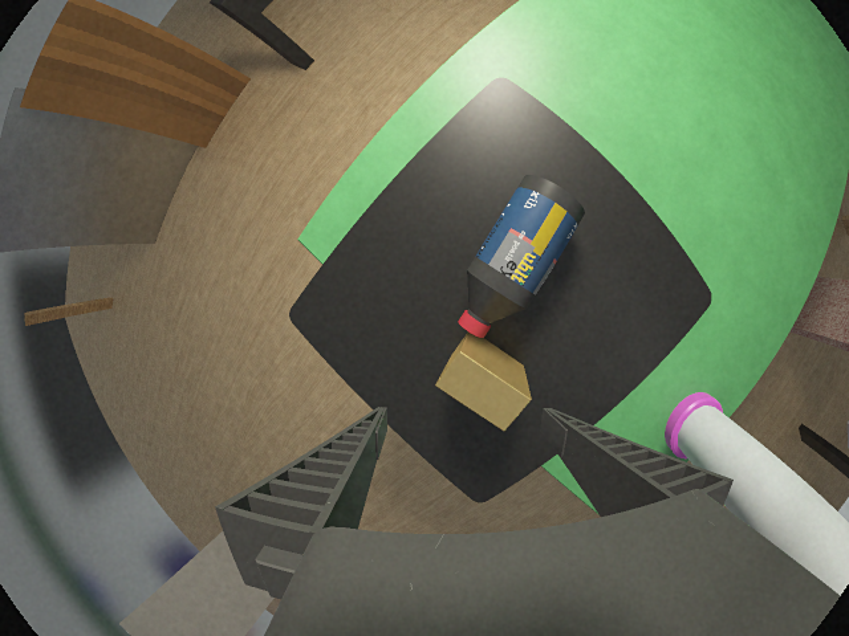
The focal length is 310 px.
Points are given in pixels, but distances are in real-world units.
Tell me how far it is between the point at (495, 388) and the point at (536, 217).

148 mm

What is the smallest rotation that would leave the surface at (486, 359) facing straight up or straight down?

90 degrees

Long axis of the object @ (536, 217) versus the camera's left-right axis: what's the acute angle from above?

59 degrees

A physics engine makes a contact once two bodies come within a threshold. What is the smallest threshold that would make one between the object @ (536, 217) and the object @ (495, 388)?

7 mm

